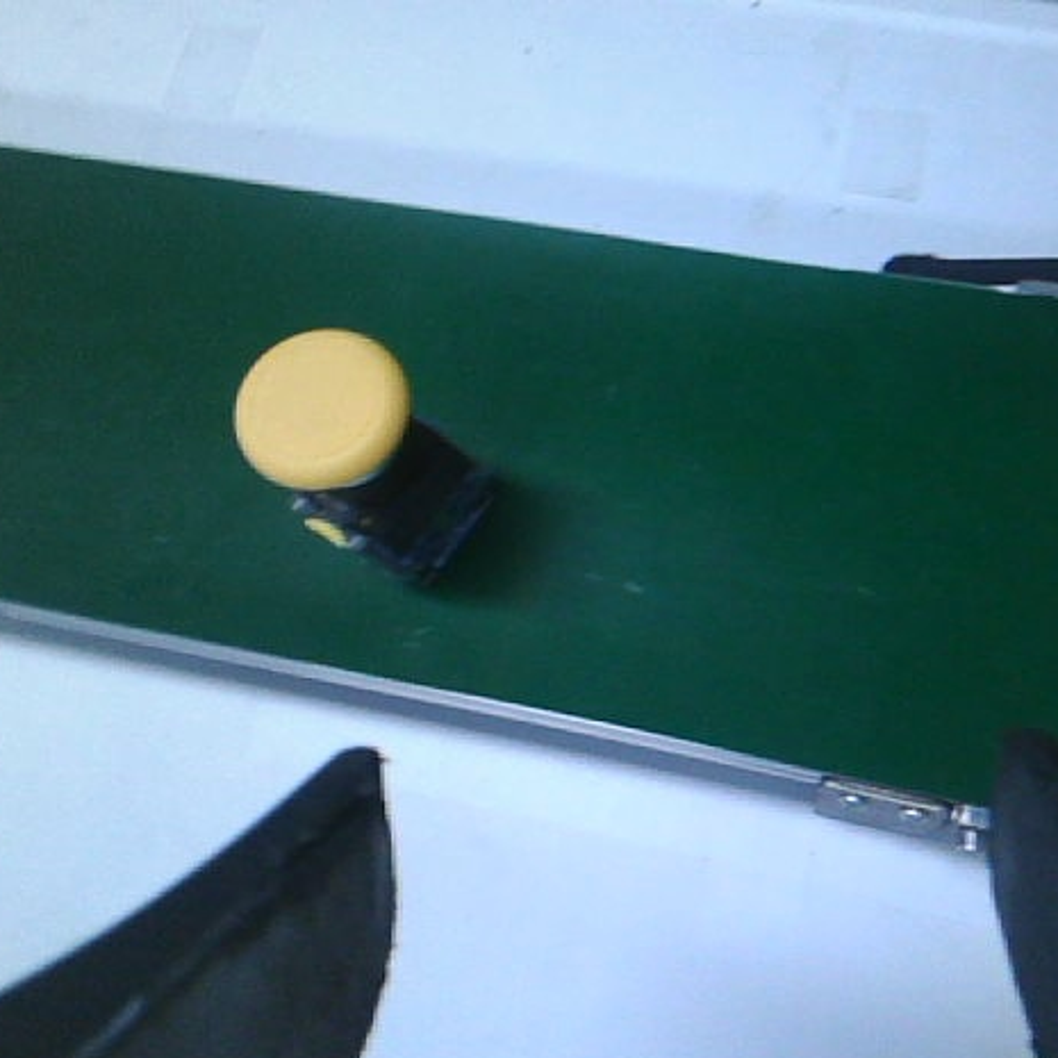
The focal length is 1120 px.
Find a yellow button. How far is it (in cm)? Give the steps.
Pixel: (321, 410)
Opposite edges: (235, 409), (408, 409)
Span in the image = 408 - 235 = 173 px
True span: about 3.7 cm
Distance = focal length * true span / span in the image = 1120 * 3.7 / 173 = 24.0 cm
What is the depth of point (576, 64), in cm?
45.6
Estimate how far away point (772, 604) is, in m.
0.299
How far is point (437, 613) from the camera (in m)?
0.303
